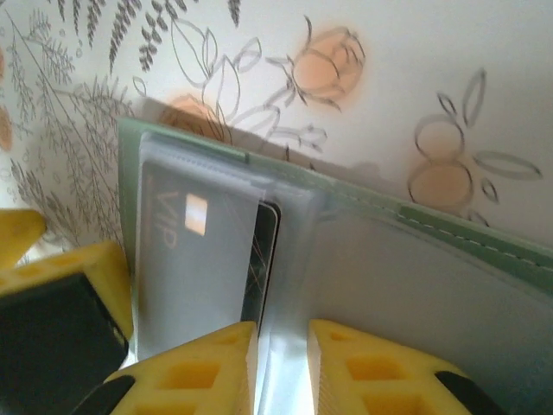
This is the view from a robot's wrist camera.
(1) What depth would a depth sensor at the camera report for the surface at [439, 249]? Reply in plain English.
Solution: It's 73 millimeters away.
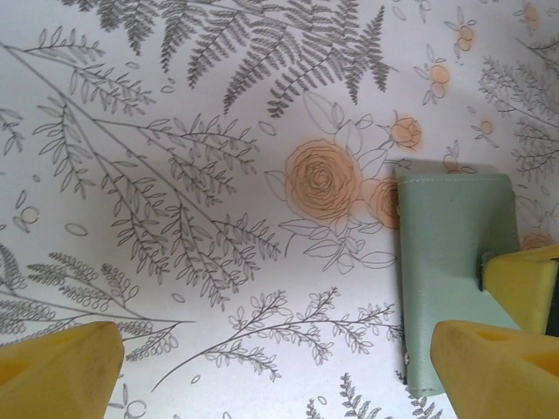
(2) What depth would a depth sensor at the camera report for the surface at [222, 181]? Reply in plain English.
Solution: It's 149 millimeters away.
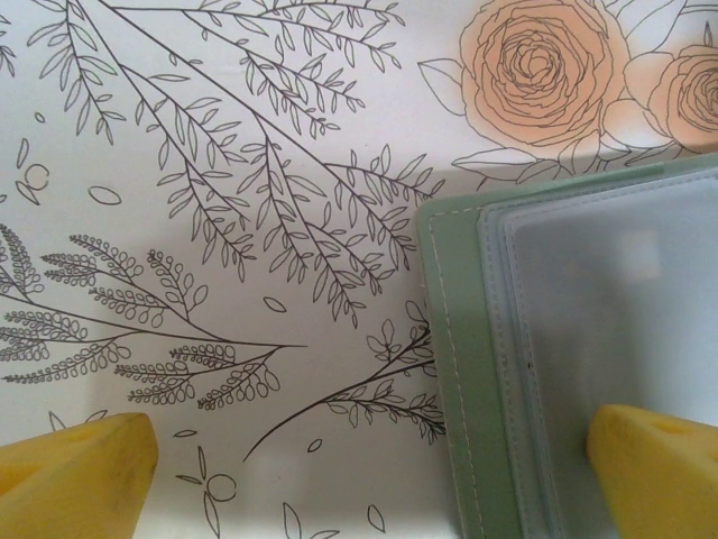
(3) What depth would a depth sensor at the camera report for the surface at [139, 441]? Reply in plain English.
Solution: It's 89 millimeters away.
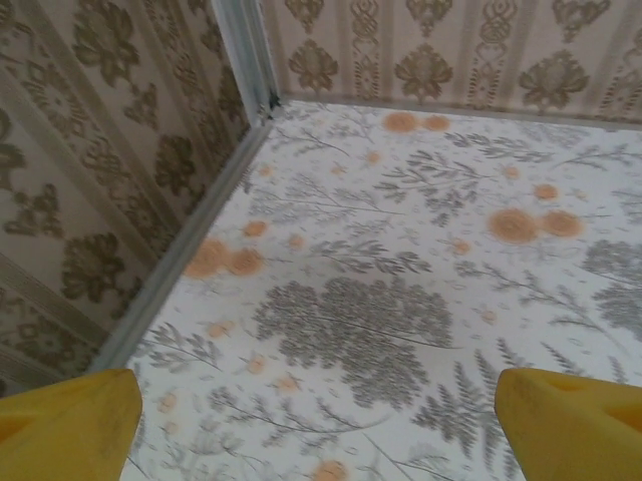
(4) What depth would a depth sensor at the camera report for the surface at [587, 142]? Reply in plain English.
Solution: It's 395 millimeters away.
